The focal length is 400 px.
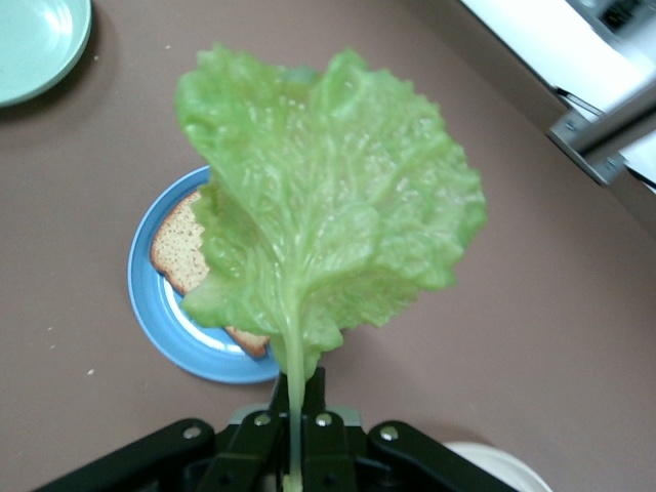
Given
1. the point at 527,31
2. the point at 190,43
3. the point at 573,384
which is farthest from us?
the point at 527,31

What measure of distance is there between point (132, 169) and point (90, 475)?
0.355 meters

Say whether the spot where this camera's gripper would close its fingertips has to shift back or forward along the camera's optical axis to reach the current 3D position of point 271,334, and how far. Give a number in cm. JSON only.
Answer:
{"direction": "back", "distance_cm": 2.6}

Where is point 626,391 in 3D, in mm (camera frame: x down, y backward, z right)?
(139, -381, 287)

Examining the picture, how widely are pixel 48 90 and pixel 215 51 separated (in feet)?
1.234

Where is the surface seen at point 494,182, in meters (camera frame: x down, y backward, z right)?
(-0.069, -0.417, 0.173)

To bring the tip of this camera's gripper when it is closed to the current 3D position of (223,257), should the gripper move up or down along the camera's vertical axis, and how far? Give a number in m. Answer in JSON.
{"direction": "up", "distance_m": 0.056}

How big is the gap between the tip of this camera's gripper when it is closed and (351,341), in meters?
0.214

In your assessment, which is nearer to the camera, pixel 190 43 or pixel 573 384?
pixel 573 384

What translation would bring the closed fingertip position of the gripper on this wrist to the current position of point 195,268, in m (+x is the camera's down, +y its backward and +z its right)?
(-0.042, -0.188, -0.109)

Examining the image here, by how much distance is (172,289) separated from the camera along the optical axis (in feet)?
1.176

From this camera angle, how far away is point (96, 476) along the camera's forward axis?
94 mm

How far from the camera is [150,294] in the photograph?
1.149ft

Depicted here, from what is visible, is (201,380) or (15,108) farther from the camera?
(15,108)

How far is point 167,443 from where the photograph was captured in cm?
10.6

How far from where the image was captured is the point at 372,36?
44.5cm

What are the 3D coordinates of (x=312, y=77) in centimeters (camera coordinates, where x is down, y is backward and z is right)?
(-5.9, -13.6, -0.6)

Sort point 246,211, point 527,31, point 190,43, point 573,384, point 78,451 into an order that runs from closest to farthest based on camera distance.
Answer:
point 246,211, point 78,451, point 573,384, point 190,43, point 527,31

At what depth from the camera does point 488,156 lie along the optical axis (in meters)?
0.423

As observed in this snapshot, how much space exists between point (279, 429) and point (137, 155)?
363 millimetres

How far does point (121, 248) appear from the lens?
0.375m

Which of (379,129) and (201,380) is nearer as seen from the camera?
(379,129)

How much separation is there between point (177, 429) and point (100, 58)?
44.2 cm

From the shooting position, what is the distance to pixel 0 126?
1.283 ft

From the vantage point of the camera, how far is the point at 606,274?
405 millimetres

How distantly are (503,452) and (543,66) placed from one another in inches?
16.19

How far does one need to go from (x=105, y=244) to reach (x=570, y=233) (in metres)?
0.467
